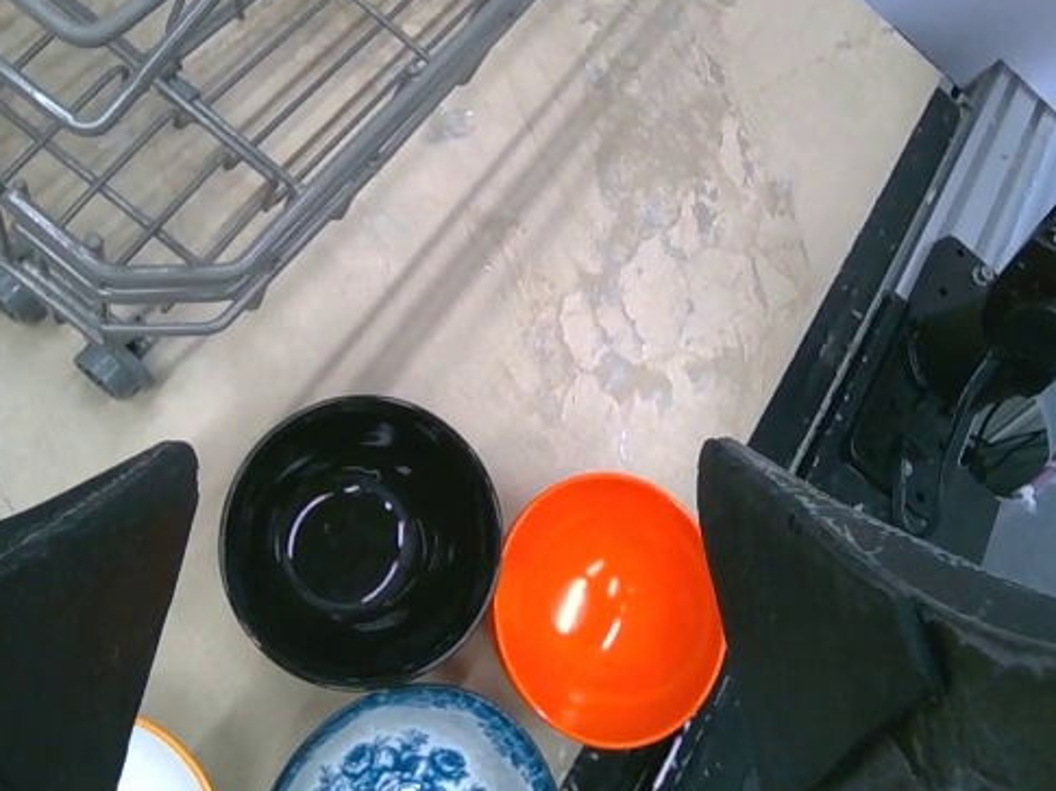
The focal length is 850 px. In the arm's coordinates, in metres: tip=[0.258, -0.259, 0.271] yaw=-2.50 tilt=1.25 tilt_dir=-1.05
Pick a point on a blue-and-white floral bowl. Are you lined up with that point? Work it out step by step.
Blue-and-white floral bowl: pixel (425, 757)
Where the gripper would land if lowered straight down: (284, 581)
Offset right in the picture ~ 0.066 m
Offset up in the picture ~ -0.068 m
Picture right, in the arm's axes = (cos(yaw), sin(yaw)) = (cos(-2.50), sin(-2.50)) = (-0.801, -0.598)
Picture up, in the arm's axes = (-sin(yaw), cos(yaw)) = (0.598, -0.801)
Move = offset right * picture right + offset up * picture up = 0.066 * (-0.801, -0.598) + (-0.068) * (0.598, -0.801) = (-0.094, 0.015) m
Target = tip + move = (0.258, -0.259) + (-0.094, 0.015) = (0.164, -0.244) m
Distance to move = sqrt((-0.094)**2 + 0.015**2) = 0.095 m
Lined up (within 0.02 m)? 0.095 >= 0.02, so no
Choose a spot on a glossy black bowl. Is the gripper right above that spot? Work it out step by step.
Glossy black bowl: pixel (362, 510)
Where the gripper would land if lowered straight down: (284, 581)
Offset right in the picture ~ 0.033 m
Offset up in the picture ~ 0.032 m
Picture right, in the arm's axes = (cos(yaw), sin(yaw)) = (cos(-2.50), sin(-2.50)) = (-0.801, -0.598)
Picture up, in the arm's axes = (-sin(yaw), cos(yaw)) = (0.598, -0.801)
Move = offset right * picture right + offset up * picture up = 0.033 * (-0.801, -0.598) + 0.032 * (0.598, -0.801) = (-0.007, -0.045) m
Target = tip + move = (0.258, -0.259) + (-0.007, -0.045) = (0.251, -0.304) m
Distance to move = sqrt((-0.007)**2 + (-0.045)**2) = 0.046 m
Lined up (within 0.02 m)? 0.046 >= 0.02, so no
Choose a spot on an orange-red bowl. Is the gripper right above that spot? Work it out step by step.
Orange-red bowl: pixel (608, 630)
Where the gripper would land if lowered straight down: (284, 581)
Offset right in the picture ~ 0.148 m
Offset up in the picture ~ -0.017 m
Picture right, in the arm's axes = (cos(yaw), sin(yaw)) = (cos(-2.50), sin(-2.50)) = (-0.801, -0.598)
Picture up, in the arm's axes = (-sin(yaw), cos(yaw)) = (0.598, -0.801)
Move = offset right * picture right + offset up * picture up = 0.148 * (-0.801, -0.598) + (-0.017) * (0.598, -0.801) = (-0.129, -0.075) m
Target = tip + move = (0.258, -0.259) + (-0.129, -0.075) = (0.129, -0.334) m
Distance to move = sqrt((-0.129)**2 + (-0.075)**2) = 0.149 m
Lined up (within 0.02 m)? 0.149 >= 0.02, so no
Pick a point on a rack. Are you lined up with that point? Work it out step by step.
Rack: pixel (72, 123)
Where the gripper would land if lowered straight down: (284, 581)
Offset right in the picture ~ -0.079 m
Offset up in the picture ~ 0.086 m
Picture right, in the arm's axes = (cos(yaw), sin(yaw)) = (cos(-2.50), sin(-2.50)) = (-0.801, -0.598)
Picture up, in the arm's axes = (-sin(yaw), cos(yaw)) = (0.598, -0.801)
Move = offset right * picture right + offset up * picture up = -0.079 * (-0.801, -0.598) + 0.086 * (0.598, -0.801) = (0.115, -0.022) m
Target = tip + move = (0.258, -0.259) + (0.115, -0.022) = (0.373, -0.281) m
Distance to move = sqrt(0.115**2 + (-0.022)**2) = 0.117 m
Lined up (within 0.02 m)? 0.117 >= 0.02, so no
